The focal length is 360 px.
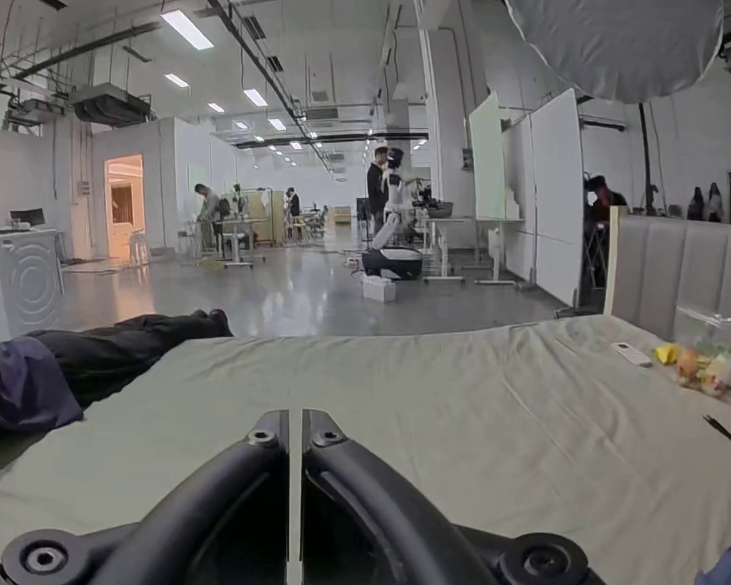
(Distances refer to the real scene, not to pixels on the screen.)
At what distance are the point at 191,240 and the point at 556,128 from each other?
248.13 inches

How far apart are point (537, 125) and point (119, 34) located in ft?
18.142

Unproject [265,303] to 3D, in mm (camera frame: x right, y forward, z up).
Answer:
(-981, 3433, -116)

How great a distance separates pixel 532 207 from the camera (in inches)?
136.59

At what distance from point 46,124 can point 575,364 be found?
880.3cm

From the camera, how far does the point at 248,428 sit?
60.5 centimetres

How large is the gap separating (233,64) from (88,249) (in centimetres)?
502.3

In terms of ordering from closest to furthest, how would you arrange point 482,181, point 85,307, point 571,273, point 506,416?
point 506,416 → point 571,273 → point 85,307 → point 482,181

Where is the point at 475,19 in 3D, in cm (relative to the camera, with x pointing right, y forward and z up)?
(227.4, 508.2, 482.3)

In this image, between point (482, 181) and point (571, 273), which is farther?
point (482, 181)

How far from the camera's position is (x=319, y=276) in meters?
4.547

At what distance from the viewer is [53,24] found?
324.1 cm

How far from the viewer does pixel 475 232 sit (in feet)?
16.350

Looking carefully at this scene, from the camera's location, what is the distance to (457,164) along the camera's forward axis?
5.545 m

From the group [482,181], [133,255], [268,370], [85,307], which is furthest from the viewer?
[133,255]

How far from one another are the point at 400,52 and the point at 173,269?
6.009m

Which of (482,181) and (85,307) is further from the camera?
(482,181)

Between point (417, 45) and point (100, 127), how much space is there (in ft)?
23.005

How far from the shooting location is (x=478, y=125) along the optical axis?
165.72 inches

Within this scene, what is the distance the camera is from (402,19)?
17.933 ft

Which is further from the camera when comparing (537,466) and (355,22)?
(355,22)

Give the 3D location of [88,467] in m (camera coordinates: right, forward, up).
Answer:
(-0.427, 0.414, -0.304)

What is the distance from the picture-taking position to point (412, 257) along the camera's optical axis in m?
4.140
